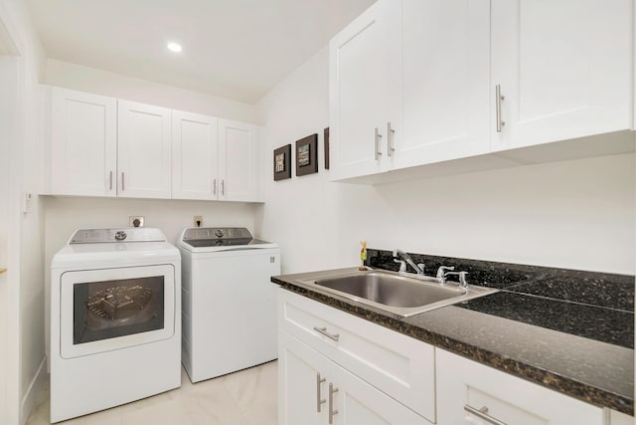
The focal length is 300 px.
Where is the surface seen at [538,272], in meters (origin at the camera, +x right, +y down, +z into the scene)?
(0.83, 0.22, 1.14)

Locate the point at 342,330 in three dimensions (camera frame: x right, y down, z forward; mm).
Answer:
(90, 439, 1126)

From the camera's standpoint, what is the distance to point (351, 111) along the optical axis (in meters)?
1.55

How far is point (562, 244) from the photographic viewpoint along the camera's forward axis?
1098mm

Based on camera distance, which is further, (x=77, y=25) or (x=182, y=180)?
(x=182, y=180)

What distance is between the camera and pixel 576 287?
1049mm

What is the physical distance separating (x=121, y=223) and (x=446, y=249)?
8.67 feet

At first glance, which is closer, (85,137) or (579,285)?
(579,285)

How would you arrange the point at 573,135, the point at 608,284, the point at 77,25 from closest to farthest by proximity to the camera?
the point at 573,135, the point at 608,284, the point at 77,25

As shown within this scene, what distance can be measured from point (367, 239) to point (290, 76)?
1687mm

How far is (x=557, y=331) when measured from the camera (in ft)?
2.57

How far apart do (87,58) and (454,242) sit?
301cm

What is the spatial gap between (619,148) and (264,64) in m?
2.35

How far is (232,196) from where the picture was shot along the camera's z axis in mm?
2906

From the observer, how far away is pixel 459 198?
143 centimetres

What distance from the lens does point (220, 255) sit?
233 cm

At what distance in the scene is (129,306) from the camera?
2021 mm

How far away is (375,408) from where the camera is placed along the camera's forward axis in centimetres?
98

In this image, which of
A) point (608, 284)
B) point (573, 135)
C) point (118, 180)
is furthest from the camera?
point (118, 180)

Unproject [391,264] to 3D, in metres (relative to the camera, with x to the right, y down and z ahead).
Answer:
(0.41, 0.29, 1.71)

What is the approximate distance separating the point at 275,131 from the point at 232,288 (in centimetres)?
149

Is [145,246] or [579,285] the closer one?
[579,285]

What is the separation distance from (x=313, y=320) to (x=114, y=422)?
155 cm
